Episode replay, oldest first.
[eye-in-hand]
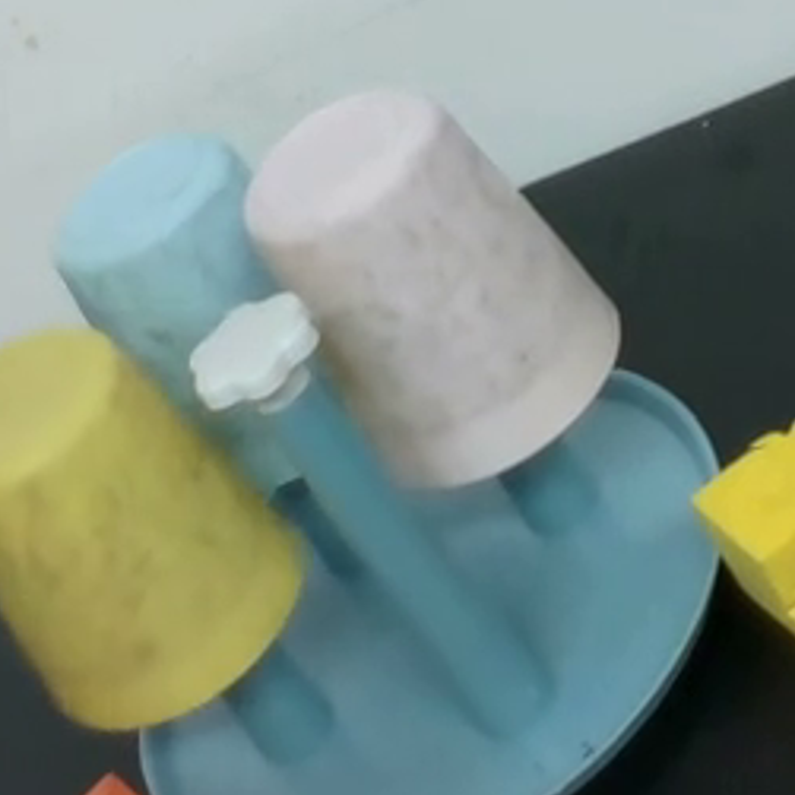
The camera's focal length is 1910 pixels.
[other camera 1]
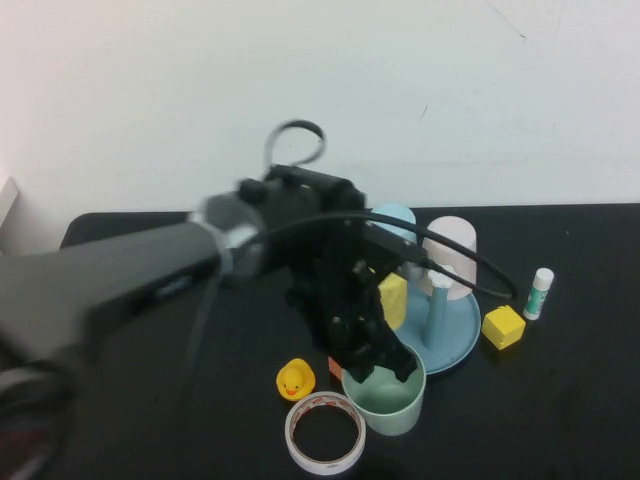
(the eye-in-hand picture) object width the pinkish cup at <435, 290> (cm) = 5.6
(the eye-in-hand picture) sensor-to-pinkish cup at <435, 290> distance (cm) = 39.7
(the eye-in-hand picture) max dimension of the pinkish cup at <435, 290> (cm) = 8.7
